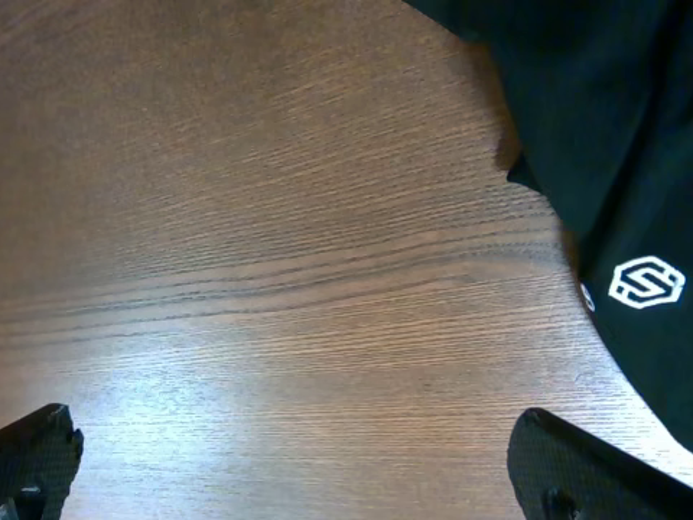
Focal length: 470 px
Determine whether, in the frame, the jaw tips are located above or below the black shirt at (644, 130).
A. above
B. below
B

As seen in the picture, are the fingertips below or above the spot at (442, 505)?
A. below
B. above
B

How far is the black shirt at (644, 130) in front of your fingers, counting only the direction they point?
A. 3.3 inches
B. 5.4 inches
A

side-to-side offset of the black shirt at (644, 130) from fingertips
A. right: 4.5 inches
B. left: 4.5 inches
A

